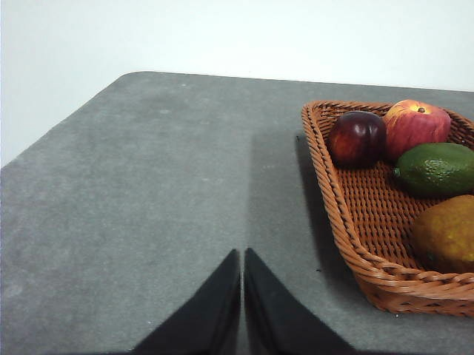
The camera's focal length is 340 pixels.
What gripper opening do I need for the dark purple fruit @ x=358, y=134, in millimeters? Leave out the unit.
60
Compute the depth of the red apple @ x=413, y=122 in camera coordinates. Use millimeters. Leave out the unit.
358
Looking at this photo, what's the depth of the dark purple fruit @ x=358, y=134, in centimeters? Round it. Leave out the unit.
36
